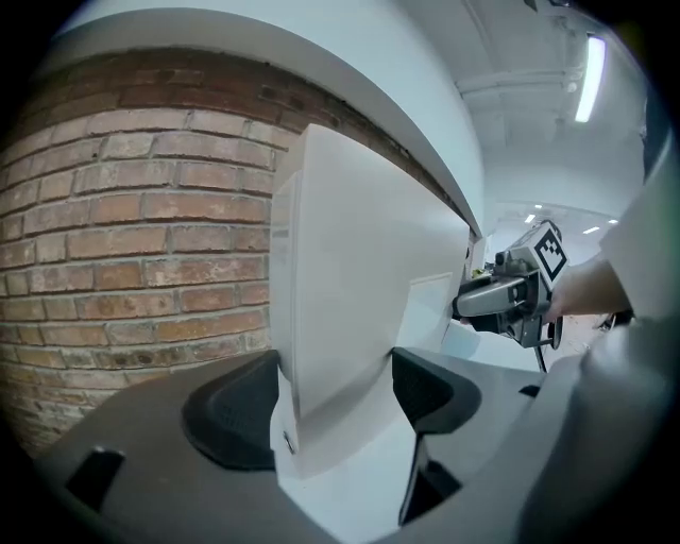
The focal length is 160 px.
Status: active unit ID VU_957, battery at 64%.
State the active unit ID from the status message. VU_957
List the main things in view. Brick wall, white box-like object, gripper fingers, hand, device with a marker, ceiling lights
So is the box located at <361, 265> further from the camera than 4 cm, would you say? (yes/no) Yes
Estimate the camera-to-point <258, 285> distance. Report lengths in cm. 32.8 cm
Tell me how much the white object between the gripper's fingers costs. Can't tell from the photo.
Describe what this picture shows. A gripper with dark fingers is around a white, box-like object near a brick wall, while a hand holds another device with a black-and-white marker on the right.
